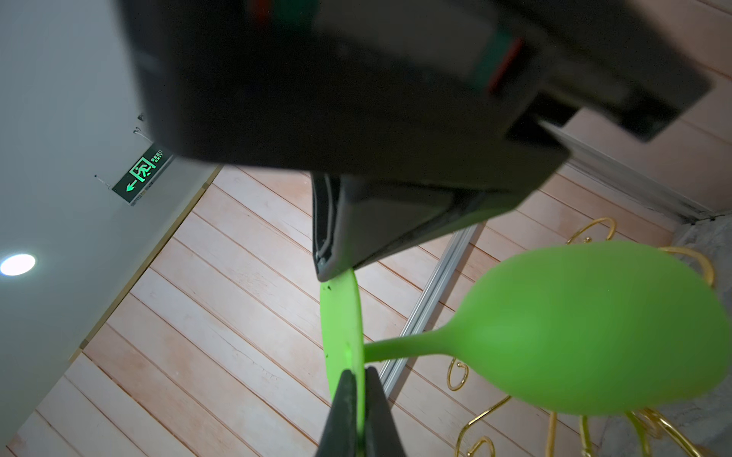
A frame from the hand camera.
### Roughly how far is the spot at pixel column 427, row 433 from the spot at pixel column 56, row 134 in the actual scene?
180.8cm.

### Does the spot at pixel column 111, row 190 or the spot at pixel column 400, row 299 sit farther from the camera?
The spot at pixel column 111, row 190.

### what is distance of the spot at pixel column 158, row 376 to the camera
53.3cm.

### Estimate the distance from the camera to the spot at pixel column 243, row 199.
61.8cm.

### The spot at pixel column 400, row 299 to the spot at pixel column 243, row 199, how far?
42.8cm.

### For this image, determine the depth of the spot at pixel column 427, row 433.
49.5cm.

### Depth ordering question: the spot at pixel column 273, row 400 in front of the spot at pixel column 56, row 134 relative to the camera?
Yes.

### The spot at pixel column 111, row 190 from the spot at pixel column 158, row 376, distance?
140.0cm.

